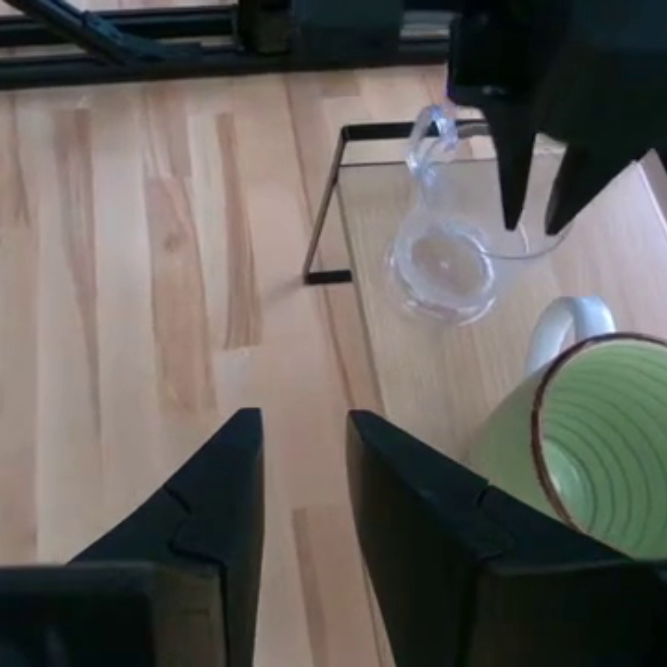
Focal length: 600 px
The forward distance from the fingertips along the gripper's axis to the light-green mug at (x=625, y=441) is 125 mm.
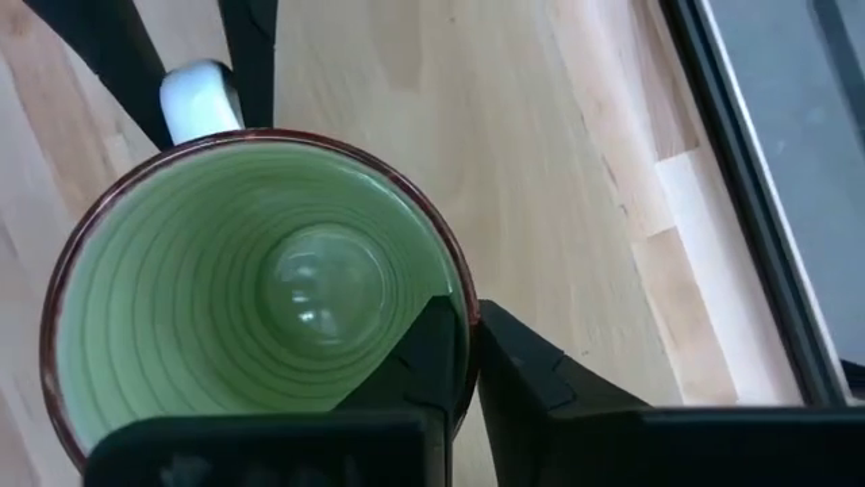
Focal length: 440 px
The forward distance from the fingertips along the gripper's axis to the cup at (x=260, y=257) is 48 mm.
